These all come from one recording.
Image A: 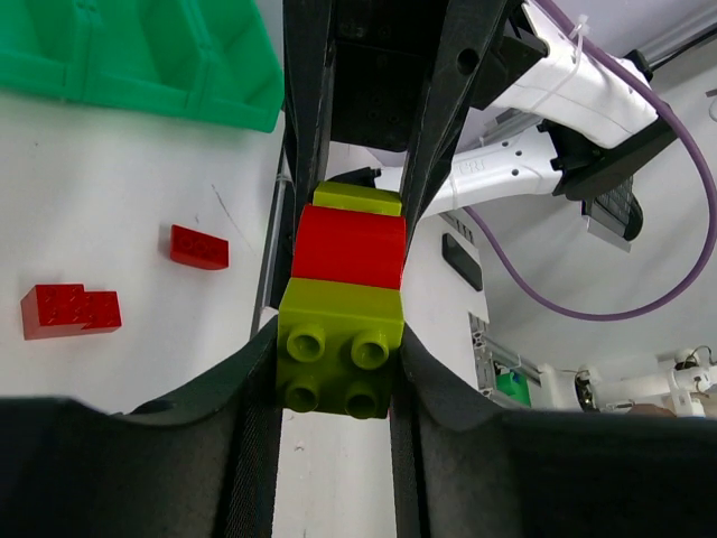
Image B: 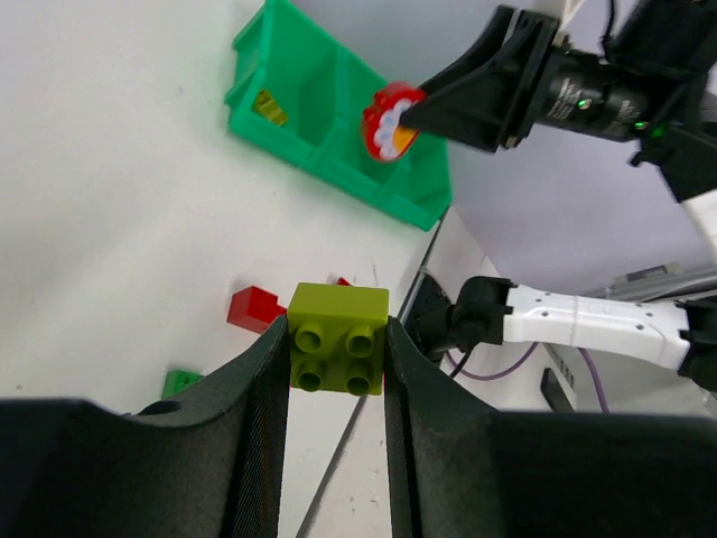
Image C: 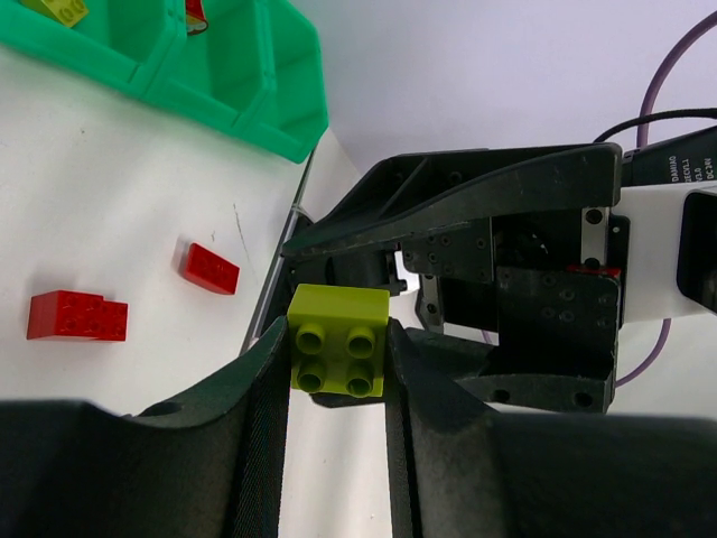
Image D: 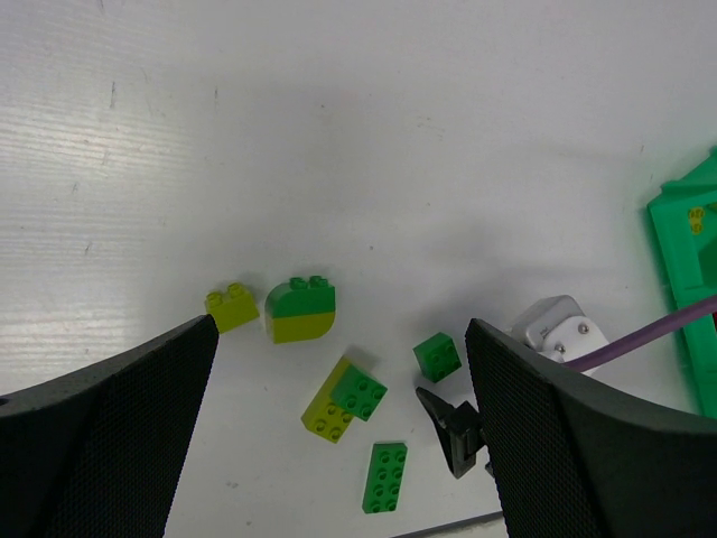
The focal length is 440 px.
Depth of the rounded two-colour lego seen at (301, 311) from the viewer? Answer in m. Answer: Close to 0.320 m.
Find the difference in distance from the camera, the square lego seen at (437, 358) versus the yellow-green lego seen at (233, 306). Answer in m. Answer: 0.084 m, approximately.
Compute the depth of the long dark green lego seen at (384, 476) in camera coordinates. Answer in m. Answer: Looks like 0.394 m.
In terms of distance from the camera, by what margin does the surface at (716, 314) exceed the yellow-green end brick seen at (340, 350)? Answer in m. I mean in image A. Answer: I'd say 1.210 m.
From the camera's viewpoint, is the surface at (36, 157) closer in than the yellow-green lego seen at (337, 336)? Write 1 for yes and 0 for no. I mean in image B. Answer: 0
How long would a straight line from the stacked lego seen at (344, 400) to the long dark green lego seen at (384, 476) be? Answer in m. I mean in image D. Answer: They're about 0.109 m apart.
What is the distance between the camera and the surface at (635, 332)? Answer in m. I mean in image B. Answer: That's 0.488 m.
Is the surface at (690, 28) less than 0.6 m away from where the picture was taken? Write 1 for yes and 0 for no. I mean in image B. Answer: 1
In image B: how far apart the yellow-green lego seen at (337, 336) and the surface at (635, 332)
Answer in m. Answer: About 0.486 m apart.
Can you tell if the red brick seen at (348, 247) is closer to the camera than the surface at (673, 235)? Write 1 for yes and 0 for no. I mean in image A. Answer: 1
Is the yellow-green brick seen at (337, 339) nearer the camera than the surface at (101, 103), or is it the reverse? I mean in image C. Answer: The yellow-green brick seen at (337, 339), it seems.
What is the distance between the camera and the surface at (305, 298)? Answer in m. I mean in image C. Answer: 0.141 m, roughly.
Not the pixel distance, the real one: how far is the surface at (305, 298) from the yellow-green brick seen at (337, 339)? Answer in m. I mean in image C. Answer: 0.025 m or so.
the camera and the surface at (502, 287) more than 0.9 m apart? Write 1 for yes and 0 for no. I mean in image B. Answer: 0
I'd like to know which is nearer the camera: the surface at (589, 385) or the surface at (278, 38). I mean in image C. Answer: The surface at (589, 385) is nearer.
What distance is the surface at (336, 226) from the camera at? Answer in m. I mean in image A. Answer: Somewhere near 0.126 m.
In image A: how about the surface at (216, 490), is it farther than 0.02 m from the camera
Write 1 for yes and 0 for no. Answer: 1
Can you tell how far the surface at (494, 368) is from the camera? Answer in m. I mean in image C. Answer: About 0.186 m from the camera.
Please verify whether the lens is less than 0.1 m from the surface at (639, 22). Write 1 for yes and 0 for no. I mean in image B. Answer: 0
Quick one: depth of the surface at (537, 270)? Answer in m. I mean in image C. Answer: It's roughly 0.183 m from the lens.
